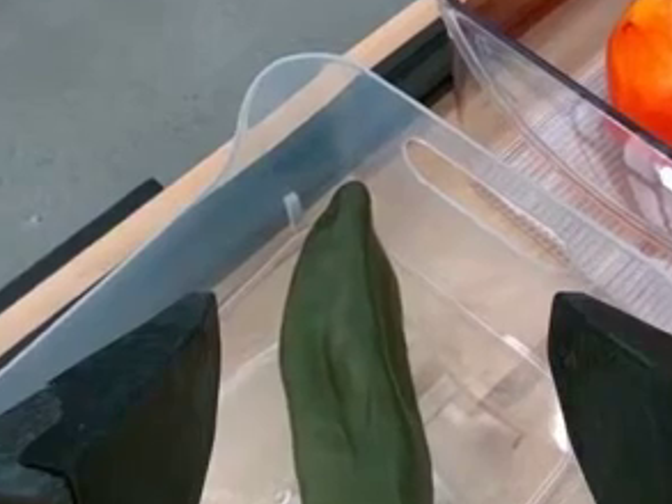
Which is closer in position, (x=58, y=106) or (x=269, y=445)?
(x=269, y=445)

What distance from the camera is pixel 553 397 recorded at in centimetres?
24.5

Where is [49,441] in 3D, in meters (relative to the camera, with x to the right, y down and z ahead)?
(-0.025, 0.016, 0.065)

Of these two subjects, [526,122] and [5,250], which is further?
[5,250]

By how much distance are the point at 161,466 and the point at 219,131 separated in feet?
4.232

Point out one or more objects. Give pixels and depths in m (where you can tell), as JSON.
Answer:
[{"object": "clear basket", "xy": [333, 127]}, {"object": "dark green vegetable", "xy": [356, 402], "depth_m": 0.215}]

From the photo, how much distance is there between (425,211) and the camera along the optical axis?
0.278 metres

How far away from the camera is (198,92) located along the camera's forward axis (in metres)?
1.376

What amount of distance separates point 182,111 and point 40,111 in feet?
0.936

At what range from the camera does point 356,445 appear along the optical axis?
208mm

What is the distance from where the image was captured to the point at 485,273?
10.47 inches

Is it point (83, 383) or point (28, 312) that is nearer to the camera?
point (83, 383)

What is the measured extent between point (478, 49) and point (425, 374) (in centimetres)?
11.3

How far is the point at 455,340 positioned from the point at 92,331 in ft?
0.403

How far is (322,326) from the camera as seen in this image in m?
0.228

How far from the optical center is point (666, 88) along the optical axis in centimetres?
23.5

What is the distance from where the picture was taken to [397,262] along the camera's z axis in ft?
0.887

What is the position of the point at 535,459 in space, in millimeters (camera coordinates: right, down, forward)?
(62, 64, 238)
